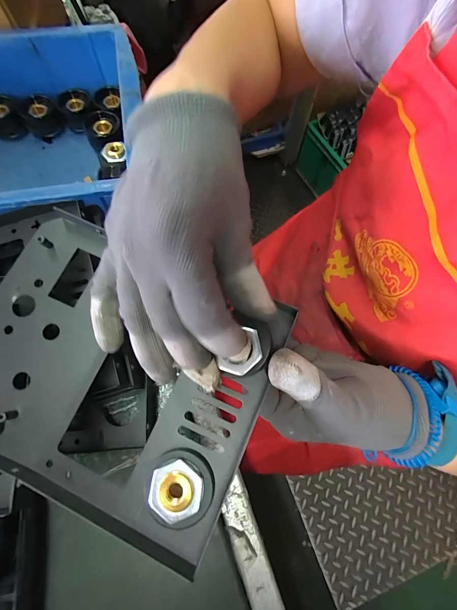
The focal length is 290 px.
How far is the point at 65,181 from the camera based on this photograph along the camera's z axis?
0.319 metres

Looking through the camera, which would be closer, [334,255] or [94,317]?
[94,317]

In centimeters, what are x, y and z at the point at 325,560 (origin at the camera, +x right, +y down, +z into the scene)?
(27.4, 71.8, 82.3)

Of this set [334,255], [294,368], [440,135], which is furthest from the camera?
[334,255]

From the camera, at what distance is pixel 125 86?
0.258 metres

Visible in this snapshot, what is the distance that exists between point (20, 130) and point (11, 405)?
1.013 ft

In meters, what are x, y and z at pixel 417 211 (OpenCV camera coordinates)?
(0.131, -0.065, 0.203)

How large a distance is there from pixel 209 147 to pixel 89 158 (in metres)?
0.244

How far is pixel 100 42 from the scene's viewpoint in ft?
0.954

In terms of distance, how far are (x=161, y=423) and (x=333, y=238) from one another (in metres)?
0.250

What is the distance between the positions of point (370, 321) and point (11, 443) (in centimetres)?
27.7

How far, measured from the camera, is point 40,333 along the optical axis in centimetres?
19.1

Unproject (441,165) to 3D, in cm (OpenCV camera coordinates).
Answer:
(13.6, -8.9, 18.7)

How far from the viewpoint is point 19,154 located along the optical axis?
32.5 cm

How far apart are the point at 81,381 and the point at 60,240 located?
100mm

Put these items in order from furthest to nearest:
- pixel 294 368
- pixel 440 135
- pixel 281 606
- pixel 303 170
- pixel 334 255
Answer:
pixel 303 170, pixel 334 255, pixel 281 606, pixel 440 135, pixel 294 368

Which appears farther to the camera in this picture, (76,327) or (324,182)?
(324,182)

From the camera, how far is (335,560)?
0.824m

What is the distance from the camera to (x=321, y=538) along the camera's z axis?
84.8 centimetres

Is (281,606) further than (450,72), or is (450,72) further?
(281,606)

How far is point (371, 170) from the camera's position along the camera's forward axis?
0.240m

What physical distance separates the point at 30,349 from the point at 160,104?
164 mm

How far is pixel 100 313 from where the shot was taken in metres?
0.172
